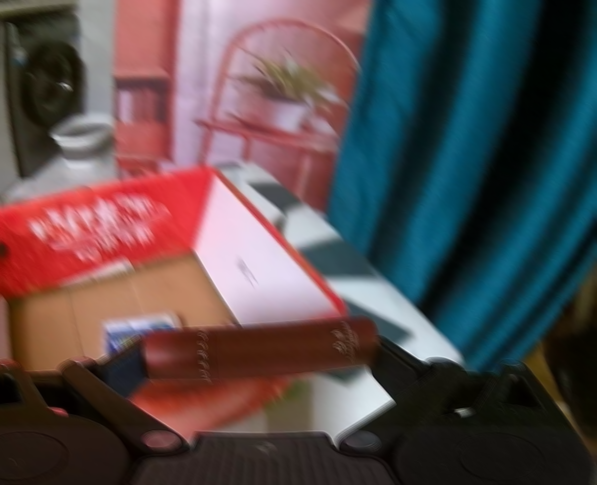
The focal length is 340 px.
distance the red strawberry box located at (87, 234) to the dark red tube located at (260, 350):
11.4 in
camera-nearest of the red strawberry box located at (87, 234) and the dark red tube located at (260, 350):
the dark red tube
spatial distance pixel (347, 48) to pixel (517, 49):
28.0 in
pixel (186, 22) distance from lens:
30.6 in
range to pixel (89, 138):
56.5 in
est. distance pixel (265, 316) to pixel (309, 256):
7.6 in
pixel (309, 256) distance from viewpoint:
19.6 in
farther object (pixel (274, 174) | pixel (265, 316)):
pixel (274, 174)
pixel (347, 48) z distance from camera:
34.3 in
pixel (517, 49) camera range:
10.3 in
